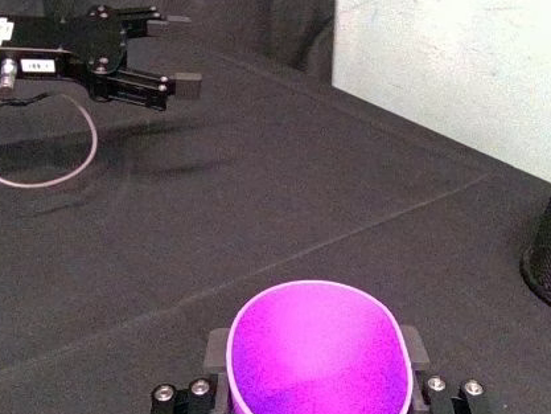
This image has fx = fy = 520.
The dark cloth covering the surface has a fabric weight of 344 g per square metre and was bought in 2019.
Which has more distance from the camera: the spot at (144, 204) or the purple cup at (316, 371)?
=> the spot at (144, 204)
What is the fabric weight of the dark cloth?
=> 344 g per square metre
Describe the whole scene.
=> A bright magenta, cup-like object sits between the gripper fingers at the bottom of the view, above a surface covered in dark cloth. Another black robot gripper reaches in from the upper left, with a thin cable looping below it. A pale panel stands at the upper right, and part of a black mesh object shows at the right edge.
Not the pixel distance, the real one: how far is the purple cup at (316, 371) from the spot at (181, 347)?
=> approximately 4.8 in
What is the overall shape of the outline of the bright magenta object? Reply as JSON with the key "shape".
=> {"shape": "rounded"}
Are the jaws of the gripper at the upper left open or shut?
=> Open
